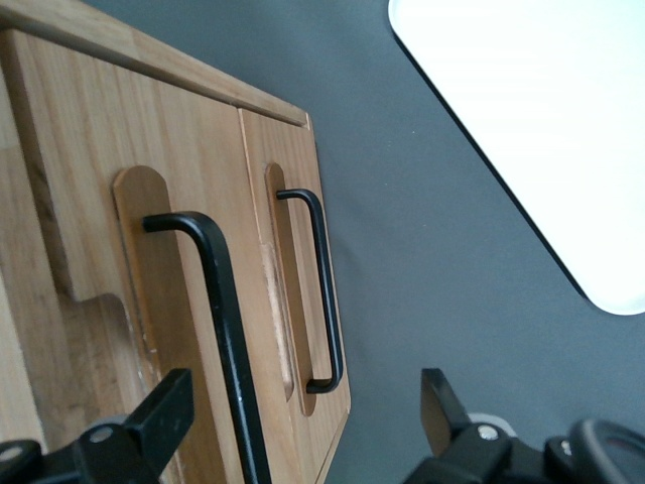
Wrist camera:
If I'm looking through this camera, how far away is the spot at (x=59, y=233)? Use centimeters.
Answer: 13.2
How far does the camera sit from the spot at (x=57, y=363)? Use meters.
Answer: 0.126
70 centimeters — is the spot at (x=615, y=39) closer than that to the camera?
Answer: Yes.
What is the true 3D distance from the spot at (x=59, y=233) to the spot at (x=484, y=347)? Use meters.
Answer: 0.397
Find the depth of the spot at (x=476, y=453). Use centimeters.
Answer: 8.8
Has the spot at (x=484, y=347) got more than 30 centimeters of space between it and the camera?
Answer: Yes.
